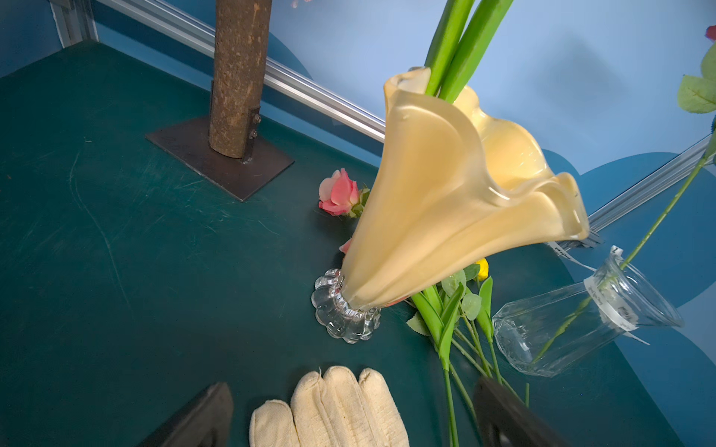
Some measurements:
by how far is the metal base plate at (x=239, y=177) above or below the gripper axis in the wrist cam image
Use centimeters. 0.4 up
In the wrist view, how should the gripper be shifted to sit in line with the glove, in centimeters? 1.1 left and 14.0 down
Is the metal base plate sitting left or right of the fingertips? left
